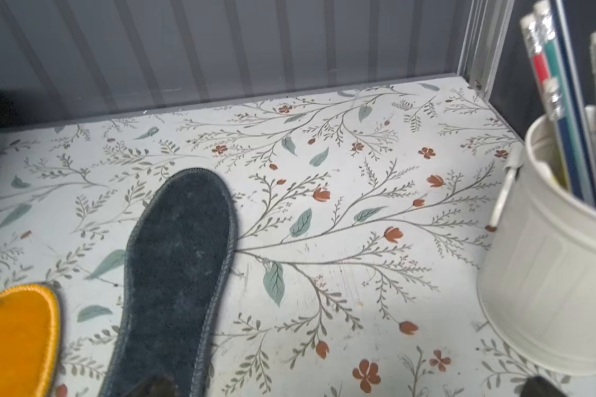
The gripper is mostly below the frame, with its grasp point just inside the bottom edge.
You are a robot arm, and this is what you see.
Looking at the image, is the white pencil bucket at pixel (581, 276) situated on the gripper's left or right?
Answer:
right
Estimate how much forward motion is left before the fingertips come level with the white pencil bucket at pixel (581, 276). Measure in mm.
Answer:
72
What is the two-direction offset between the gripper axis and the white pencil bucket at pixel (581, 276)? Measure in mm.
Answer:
right by 109; down by 20
